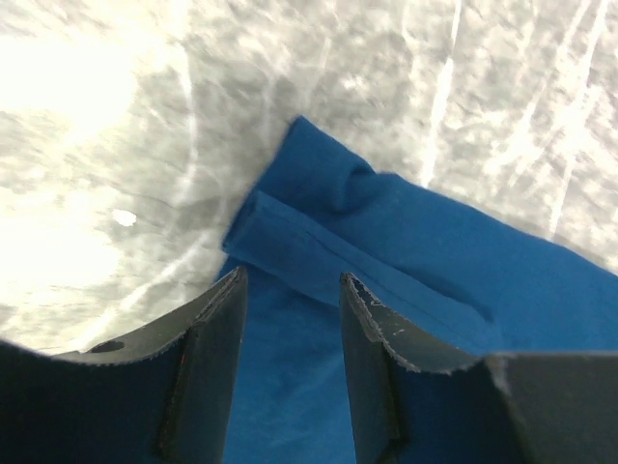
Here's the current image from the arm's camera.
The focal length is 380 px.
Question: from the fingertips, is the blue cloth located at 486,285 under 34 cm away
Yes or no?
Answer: Yes.

